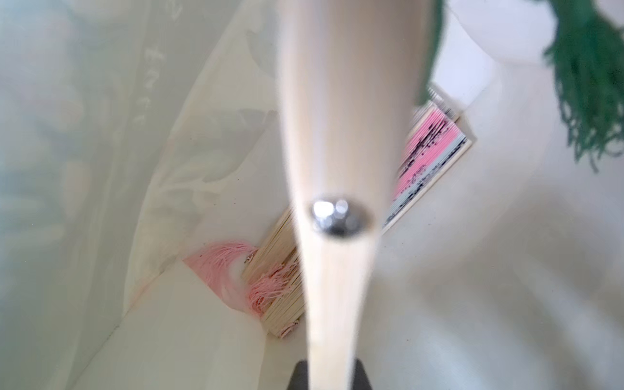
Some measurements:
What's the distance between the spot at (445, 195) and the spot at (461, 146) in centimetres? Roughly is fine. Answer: 4 cm
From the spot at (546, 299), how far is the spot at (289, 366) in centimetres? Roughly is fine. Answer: 20 cm
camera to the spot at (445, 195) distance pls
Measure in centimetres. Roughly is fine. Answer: 26 cm
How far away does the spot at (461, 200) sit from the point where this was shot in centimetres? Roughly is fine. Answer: 25 cm
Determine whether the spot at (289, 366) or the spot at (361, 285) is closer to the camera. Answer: The spot at (361, 285)
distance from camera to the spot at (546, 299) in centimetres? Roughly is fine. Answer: 20 cm
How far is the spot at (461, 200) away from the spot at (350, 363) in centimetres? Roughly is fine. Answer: 21 cm
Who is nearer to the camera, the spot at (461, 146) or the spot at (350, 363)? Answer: The spot at (350, 363)
